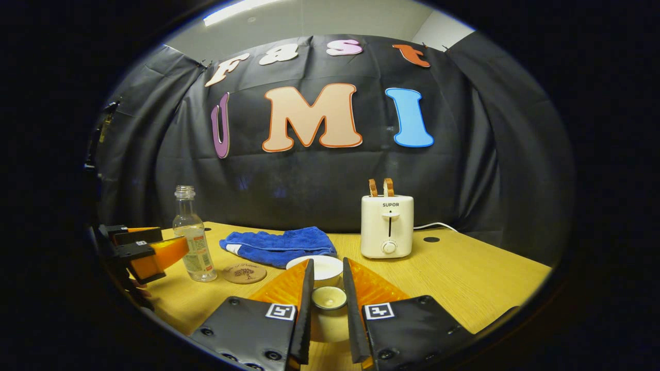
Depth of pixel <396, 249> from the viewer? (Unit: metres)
about 0.332 metres

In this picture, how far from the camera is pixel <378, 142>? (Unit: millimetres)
about 555 millimetres

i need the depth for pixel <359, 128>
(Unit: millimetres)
about 557 millimetres

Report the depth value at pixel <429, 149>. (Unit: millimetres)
about 525 millimetres

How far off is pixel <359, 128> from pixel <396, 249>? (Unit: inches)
about 18.5 inches

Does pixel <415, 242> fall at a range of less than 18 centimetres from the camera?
no

